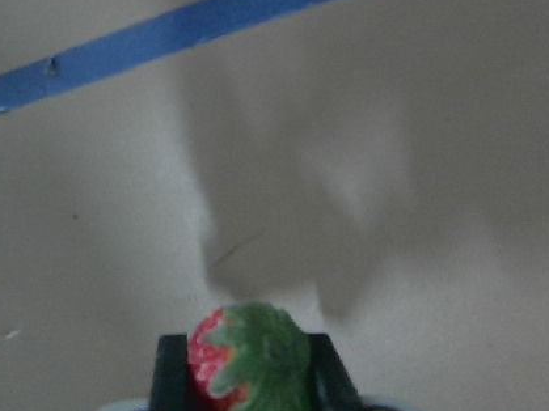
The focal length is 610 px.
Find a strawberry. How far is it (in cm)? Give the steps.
Location: (246, 348)
Edges: (191, 377), (307, 377)
Span in the image = 307 − 191 = 116 px
Physical span ≈ 2.5 cm
Depth = focal length × physical span ÷ span in the image = 610 × 2.5 ÷ 116 = 13.1 cm
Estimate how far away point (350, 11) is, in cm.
13.8
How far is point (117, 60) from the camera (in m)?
0.155
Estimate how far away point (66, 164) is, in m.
0.169
